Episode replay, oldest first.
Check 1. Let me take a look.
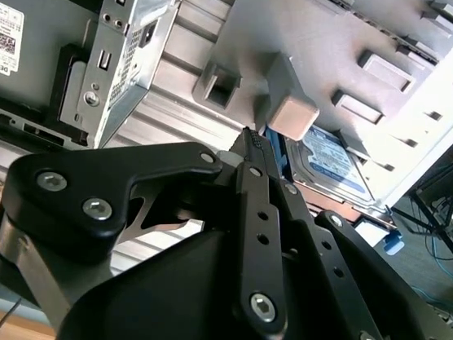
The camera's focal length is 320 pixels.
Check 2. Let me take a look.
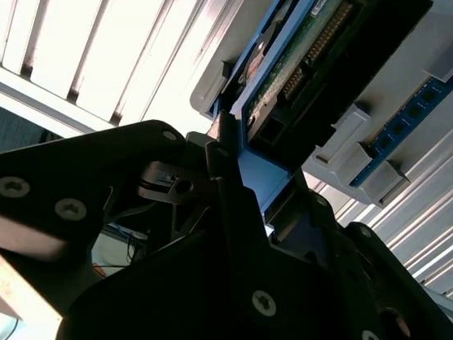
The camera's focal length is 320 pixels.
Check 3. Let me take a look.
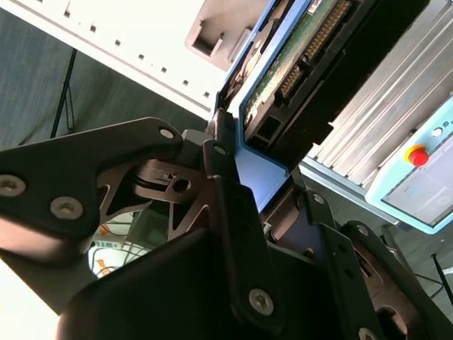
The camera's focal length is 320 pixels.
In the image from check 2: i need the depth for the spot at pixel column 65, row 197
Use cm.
7.2
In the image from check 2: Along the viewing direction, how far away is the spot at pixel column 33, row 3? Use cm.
23.7
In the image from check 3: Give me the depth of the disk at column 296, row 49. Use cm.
12.1
